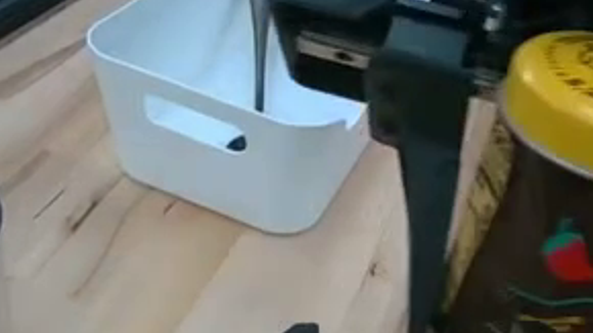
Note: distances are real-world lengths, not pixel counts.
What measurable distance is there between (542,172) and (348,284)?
0.225 meters

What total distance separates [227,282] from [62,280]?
7.9 cm

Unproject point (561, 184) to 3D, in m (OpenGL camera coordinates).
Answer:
(0.053, -0.004, -0.129)

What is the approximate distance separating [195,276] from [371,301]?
9.1 centimetres

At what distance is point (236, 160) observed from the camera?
0.340m

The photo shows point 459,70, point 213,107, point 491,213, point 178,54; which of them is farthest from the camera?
point 178,54

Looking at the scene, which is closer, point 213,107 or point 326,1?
point 326,1

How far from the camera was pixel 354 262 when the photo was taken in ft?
1.175

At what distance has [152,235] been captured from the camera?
35.9 cm

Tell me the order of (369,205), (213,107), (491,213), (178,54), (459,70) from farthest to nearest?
1. (178,54)
2. (369,205)
3. (213,107)
4. (459,70)
5. (491,213)

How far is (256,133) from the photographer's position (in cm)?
32.1

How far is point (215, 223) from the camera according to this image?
371 millimetres

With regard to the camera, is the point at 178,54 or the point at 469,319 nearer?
the point at 469,319

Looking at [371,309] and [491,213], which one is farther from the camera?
[371,309]

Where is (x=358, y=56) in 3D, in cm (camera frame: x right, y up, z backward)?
(1.9, 3.2, -19.8)

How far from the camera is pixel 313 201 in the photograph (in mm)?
355

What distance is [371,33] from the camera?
184 mm

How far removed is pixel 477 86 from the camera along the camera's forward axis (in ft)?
0.606

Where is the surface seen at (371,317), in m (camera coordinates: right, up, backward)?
(0.038, -0.077, -0.330)

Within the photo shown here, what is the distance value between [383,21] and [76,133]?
282 millimetres

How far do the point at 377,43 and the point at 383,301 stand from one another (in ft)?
0.609

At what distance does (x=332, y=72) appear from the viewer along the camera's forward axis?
0.215 metres

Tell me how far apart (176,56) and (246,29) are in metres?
0.066
